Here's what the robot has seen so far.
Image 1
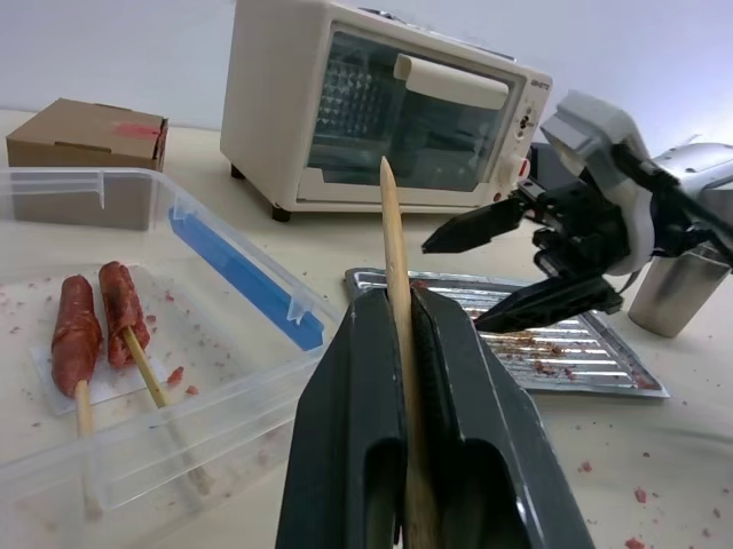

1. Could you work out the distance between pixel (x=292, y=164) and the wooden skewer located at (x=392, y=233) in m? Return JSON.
{"answer_m": 0.330}
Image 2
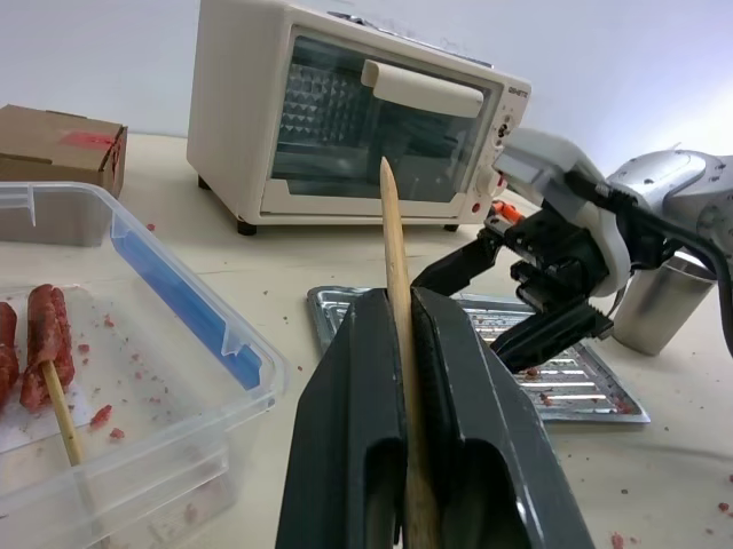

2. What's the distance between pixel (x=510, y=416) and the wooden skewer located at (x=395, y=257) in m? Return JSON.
{"answer_m": 0.053}
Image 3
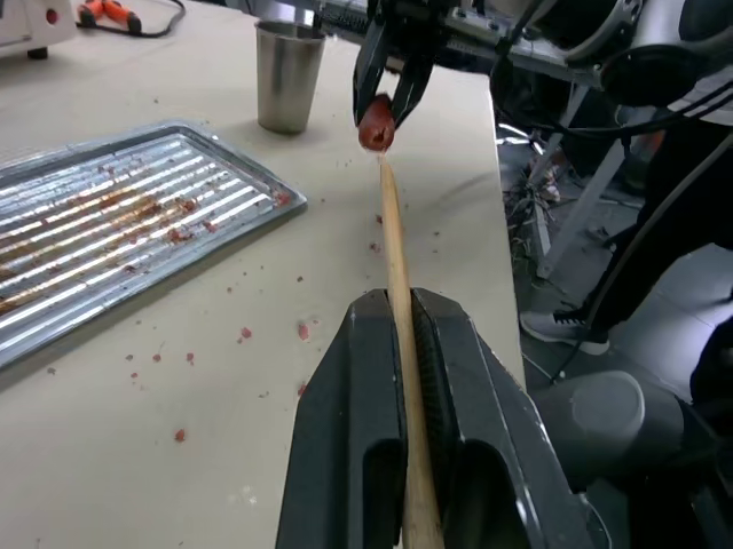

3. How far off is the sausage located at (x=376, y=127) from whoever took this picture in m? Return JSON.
{"answer_m": 0.243}
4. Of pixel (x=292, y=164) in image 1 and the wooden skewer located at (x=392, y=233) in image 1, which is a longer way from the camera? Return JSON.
{"answer": "pixel (x=292, y=164) in image 1"}
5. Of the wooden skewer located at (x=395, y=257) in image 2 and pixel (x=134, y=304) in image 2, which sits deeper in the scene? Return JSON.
{"answer": "pixel (x=134, y=304) in image 2"}
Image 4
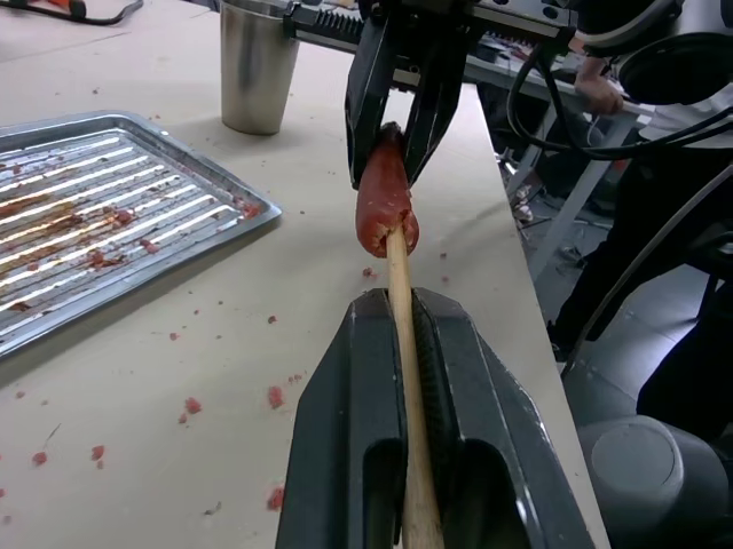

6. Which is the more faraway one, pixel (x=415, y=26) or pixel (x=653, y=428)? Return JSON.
{"answer": "pixel (x=653, y=428)"}
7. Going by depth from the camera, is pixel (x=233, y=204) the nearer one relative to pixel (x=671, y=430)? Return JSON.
{"answer": true}
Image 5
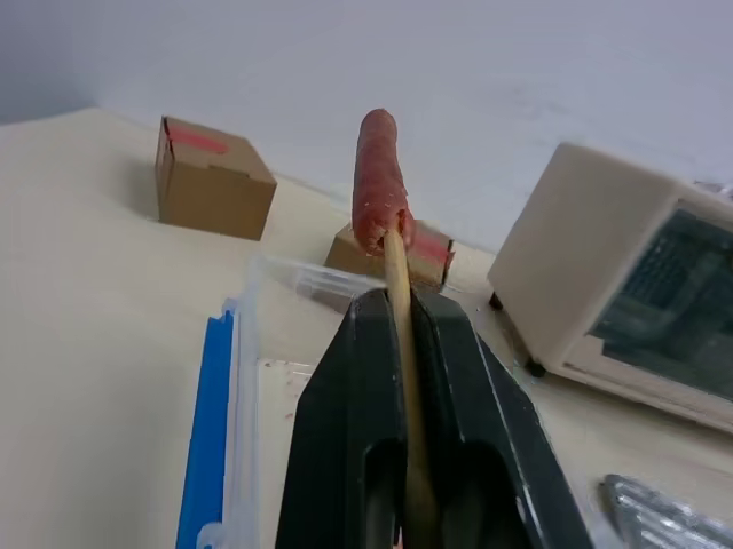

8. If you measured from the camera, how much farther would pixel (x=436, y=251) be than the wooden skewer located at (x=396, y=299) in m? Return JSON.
{"answer_m": 0.328}
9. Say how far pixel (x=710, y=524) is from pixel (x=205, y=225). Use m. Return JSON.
{"answer_m": 0.410}
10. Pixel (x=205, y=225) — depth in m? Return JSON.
{"answer_m": 0.382}
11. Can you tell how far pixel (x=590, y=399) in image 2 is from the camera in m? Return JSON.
{"answer_m": 0.332}
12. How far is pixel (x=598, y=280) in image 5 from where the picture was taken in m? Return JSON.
{"answer_m": 0.347}
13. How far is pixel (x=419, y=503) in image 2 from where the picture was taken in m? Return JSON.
{"answer_m": 0.065}
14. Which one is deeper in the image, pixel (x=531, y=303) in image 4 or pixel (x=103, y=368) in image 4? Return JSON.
{"answer": "pixel (x=531, y=303) in image 4"}
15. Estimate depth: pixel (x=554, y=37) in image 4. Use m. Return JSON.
{"answer_m": 0.166}
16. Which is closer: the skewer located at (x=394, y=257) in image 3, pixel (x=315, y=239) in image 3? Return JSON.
{"answer": "skewer located at (x=394, y=257) in image 3"}
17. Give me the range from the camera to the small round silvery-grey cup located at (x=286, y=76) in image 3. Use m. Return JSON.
{"answer_m": 0.398}
